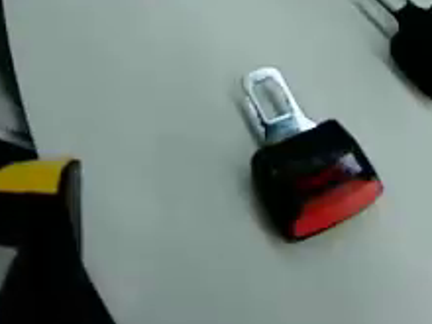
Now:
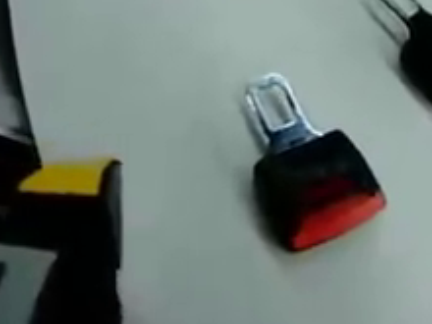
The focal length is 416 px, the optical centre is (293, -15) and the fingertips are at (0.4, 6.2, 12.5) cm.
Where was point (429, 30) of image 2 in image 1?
[417, 22]
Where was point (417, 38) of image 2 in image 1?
[406, 30]
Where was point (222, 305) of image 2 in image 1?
[228, 295]
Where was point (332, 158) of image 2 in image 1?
[328, 147]
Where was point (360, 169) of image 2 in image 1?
[356, 157]
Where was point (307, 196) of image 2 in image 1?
[304, 186]
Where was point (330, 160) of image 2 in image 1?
[326, 149]
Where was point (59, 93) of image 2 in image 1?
[56, 91]
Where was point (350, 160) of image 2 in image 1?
[346, 148]
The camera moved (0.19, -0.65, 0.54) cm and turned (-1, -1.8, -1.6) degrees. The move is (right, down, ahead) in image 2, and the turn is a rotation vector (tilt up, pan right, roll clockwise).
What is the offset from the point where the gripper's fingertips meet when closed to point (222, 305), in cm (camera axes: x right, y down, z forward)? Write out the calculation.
Match in image 1: (228, 295)
Lens distortion: too large to triangulate
Depth: about 14.1 cm
Right of the camera: about -3.1 cm
Down from the camera: about 14.1 cm
Offset = (right, down, depth) - fingertips = (-3.1, 14.1, 14.1) - (0.4, 6.2, 12.5) = (-3.5, 7.9, 1.6) cm
Would the fingertips close on that exact spot? no
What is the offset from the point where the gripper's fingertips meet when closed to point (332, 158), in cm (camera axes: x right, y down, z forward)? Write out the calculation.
Match in image 1: (328, 147)
Lens distortion: too large to triangulate
Depth: about 17.1 cm
Right of the camera: about 1.7 cm
Down from the camera: about 7.6 cm
Offset = (right, down, depth) - fingertips = (1.7, 7.6, 17.1) - (0.4, 6.2, 12.5) = (1.3, 1.4, 4.6) cm
Would the fingertips close on that exact spot? no
